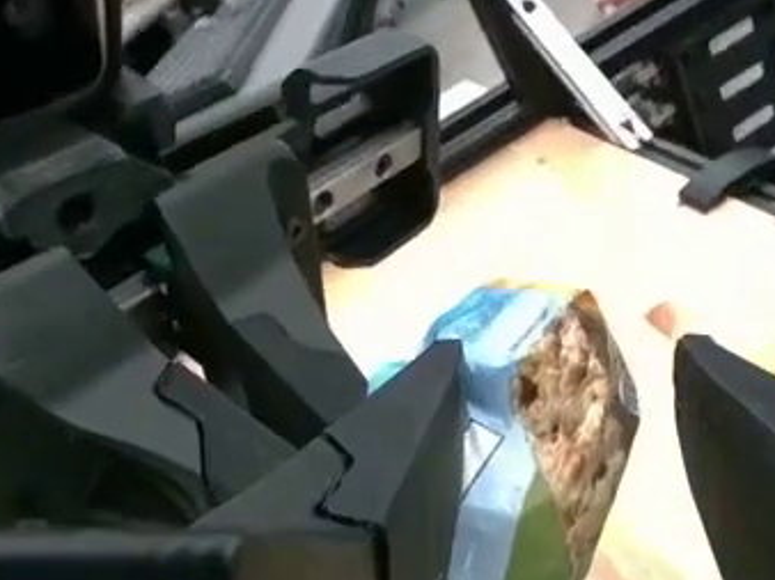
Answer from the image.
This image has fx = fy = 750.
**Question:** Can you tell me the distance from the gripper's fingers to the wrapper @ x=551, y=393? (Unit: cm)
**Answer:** It's 0.5 cm.

